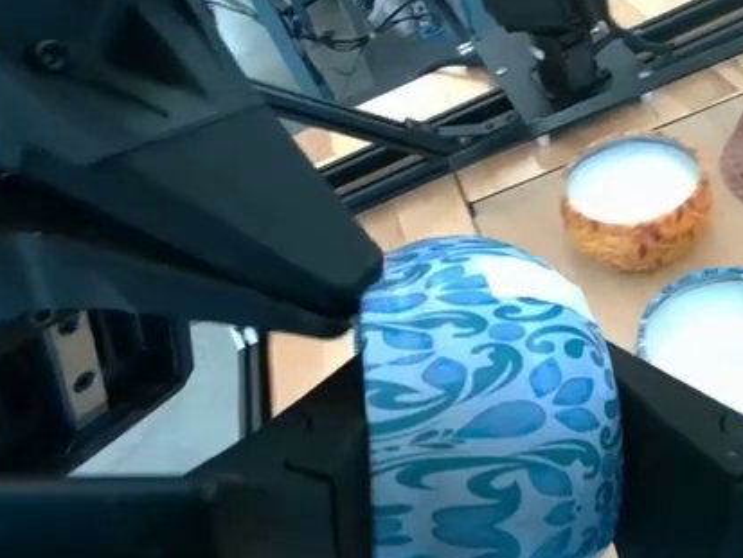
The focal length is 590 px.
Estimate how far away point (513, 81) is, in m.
0.582
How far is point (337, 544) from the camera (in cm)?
6.1
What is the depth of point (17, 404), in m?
0.121
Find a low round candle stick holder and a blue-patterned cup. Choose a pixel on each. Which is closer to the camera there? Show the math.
Low round candle stick holder: pixel (637, 189), depth ≈ 23.7 cm
Blue-patterned cup: pixel (490, 386), depth ≈ 7.4 cm
Depths: 7.4 < 23.7
Answer: blue-patterned cup
